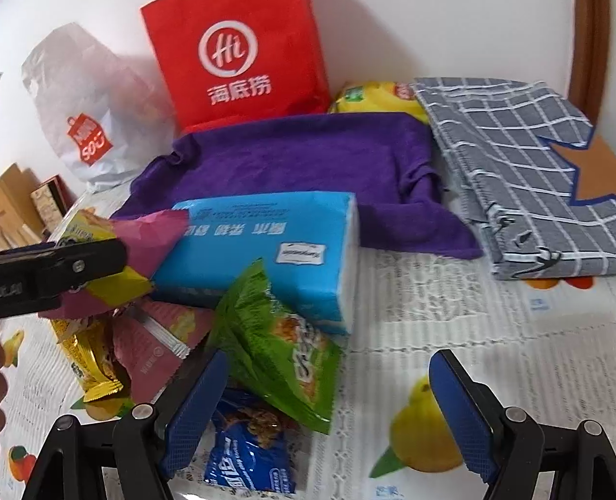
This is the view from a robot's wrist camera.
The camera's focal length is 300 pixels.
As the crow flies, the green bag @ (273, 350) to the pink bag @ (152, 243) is four inches.
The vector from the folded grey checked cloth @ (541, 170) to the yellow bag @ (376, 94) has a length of ten inches.
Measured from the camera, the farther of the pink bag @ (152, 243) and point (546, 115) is point (546, 115).
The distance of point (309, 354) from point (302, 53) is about fourteen inches.
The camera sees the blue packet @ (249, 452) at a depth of five inches.
